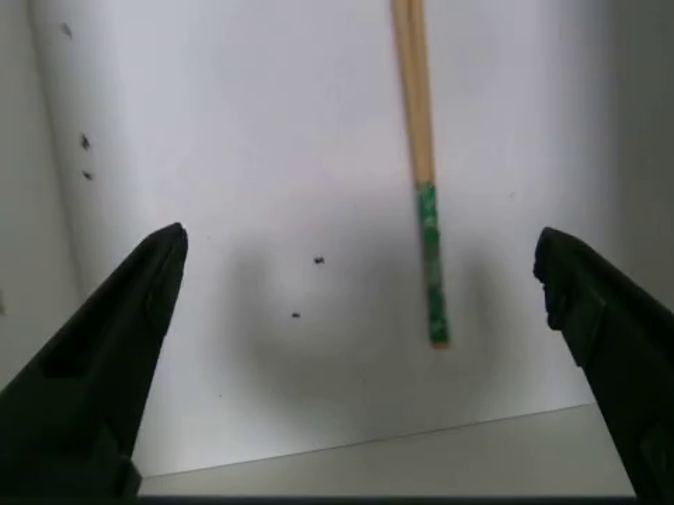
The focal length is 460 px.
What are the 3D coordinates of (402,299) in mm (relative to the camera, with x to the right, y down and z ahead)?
(30, 23, 220)

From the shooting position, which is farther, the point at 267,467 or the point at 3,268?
the point at 267,467

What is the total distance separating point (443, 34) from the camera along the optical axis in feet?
0.692

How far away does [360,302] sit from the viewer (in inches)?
8.61

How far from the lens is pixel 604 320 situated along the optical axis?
9.6 centimetres

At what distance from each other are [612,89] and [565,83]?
2.4 cm

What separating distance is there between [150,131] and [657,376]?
19.8cm

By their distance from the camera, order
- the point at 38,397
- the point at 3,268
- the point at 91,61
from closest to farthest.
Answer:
1. the point at 38,397
2. the point at 3,268
3. the point at 91,61

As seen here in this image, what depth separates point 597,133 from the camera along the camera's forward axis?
22.1 centimetres

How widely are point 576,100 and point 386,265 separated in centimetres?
12.0

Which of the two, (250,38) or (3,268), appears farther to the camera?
(250,38)

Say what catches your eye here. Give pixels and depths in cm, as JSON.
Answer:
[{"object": "chopsticks", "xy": [417, 126], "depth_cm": 21.2}]

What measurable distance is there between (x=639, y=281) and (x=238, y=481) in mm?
217

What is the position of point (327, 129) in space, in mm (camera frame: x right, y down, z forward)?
(-5, -56, 210)

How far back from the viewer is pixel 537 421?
223 mm

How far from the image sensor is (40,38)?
0.189 meters

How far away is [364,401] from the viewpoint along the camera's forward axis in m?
0.223

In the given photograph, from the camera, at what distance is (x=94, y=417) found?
71 mm
